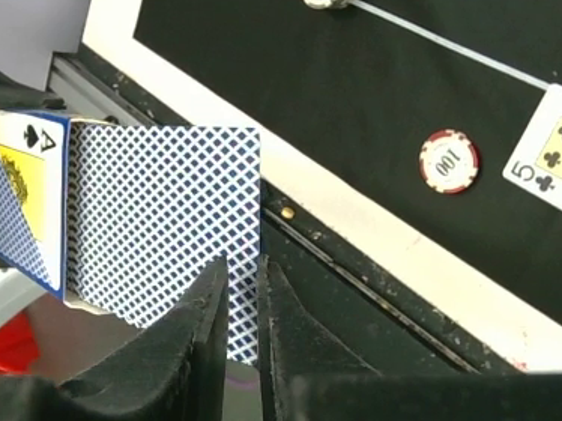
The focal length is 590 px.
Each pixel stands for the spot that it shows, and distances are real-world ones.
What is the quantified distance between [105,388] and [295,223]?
432 millimetres

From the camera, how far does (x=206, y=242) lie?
16.6 centimetres

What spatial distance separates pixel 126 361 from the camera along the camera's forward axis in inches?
3.39

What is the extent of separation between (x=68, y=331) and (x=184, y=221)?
639 millimetres

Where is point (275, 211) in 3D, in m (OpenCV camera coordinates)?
(-0.005, 0.000, 0.520)

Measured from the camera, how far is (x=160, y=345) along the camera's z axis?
0.303 feet

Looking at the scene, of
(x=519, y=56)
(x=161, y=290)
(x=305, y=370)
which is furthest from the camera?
(x=519, y=56)

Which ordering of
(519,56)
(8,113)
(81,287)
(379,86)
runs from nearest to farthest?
(81,287) → (8,113) → (519,56) → (379,86)

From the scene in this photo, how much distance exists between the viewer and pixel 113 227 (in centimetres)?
18.9

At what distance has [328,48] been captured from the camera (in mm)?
451

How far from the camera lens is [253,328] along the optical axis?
0.530ft

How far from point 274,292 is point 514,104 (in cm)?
29.8

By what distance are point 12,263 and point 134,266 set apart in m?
0.08

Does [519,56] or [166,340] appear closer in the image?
[166,340]

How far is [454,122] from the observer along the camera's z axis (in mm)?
392

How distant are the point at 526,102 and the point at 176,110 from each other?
0.33 metres

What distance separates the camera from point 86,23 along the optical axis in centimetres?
66.3

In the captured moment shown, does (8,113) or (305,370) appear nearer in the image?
(305,370)

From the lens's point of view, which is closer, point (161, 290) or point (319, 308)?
point (161, 290)

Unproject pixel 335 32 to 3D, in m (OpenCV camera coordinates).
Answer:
(0.041, -0.135, 0.445)

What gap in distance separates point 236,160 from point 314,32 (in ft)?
1.07

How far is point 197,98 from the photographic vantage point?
553mm

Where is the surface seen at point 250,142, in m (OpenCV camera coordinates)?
(-0.008, -0.018, 0.157)
